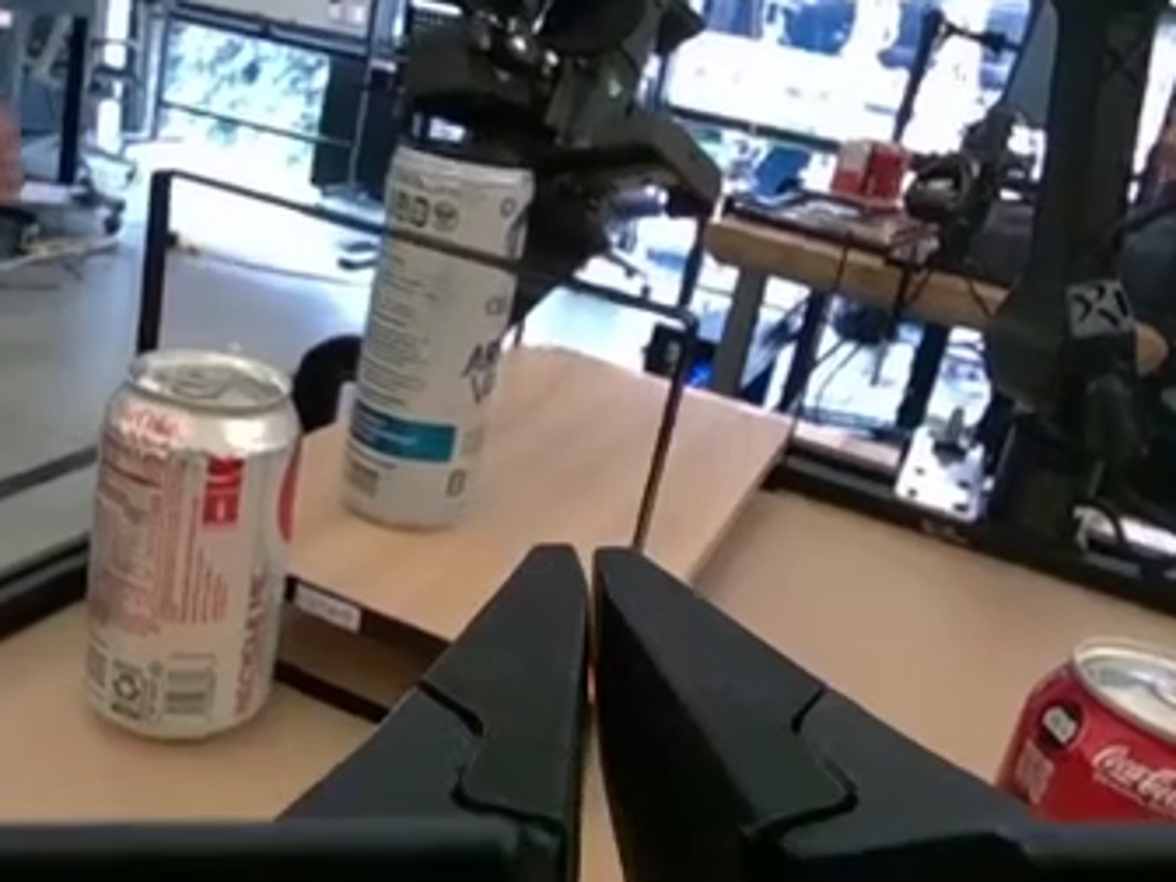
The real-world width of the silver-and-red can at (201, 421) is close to 0.062 m.
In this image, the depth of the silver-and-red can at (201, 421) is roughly 0.363 m.
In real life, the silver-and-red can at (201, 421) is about 0.131 m long.
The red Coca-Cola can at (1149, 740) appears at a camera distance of 0.277 m.
